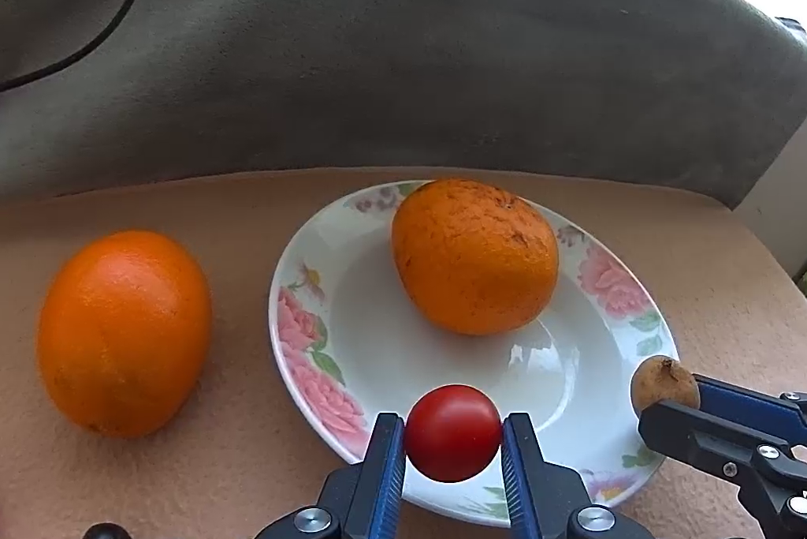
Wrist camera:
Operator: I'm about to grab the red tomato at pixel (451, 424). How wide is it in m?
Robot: Looks like 0.023 metres.
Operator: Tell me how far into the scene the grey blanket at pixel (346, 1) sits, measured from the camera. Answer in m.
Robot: I'd estimate 0.175 metres.
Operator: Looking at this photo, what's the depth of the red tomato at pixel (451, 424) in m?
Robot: It's roughly 0.112 metres from the lens.
